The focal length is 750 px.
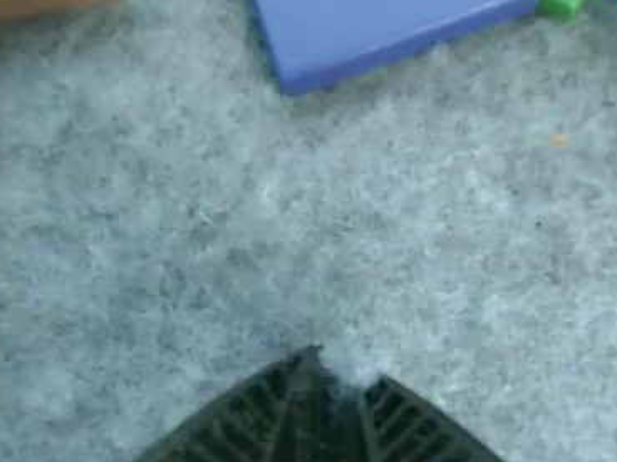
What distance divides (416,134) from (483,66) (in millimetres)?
18

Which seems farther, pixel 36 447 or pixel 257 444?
pixel 36 447

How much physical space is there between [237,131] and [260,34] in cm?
1.9

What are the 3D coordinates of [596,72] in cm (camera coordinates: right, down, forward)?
(5.3, -2.9, 13.5)

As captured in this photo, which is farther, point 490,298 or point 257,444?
point 490,298

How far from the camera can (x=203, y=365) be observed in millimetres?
137

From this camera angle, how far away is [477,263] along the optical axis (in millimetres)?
134

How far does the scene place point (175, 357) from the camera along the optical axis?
0.138 metres

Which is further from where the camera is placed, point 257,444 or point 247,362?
point 247,362

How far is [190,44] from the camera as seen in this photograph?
14.5 centimetres

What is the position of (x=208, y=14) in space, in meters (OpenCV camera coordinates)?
(-0.019, -0.041, 0.145)

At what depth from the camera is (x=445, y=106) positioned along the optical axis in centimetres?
13.8

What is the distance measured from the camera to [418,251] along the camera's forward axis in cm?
13.5

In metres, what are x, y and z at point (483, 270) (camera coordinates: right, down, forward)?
(0.031, 0.007, 0.133)

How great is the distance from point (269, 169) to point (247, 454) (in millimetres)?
55

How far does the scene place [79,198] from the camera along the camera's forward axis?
0.473 ft

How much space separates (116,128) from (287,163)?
3.3 centimetres

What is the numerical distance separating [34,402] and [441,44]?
98 millimetres

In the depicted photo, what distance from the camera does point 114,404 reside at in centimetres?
13.8

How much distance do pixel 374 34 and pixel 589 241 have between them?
0.174ft

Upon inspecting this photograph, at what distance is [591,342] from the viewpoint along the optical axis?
0.425 feet
